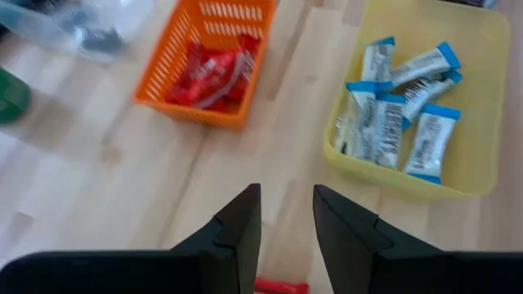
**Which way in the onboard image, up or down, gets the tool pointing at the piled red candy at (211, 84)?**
up

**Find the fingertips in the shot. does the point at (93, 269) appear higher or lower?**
lower

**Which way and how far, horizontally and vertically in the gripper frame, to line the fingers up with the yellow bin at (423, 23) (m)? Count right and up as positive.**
[0.157, 0.086]

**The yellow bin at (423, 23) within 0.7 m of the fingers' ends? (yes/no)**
yes

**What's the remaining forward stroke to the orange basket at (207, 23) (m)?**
0.263

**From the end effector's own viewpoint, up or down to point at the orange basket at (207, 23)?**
up

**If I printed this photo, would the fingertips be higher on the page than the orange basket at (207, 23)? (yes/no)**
no

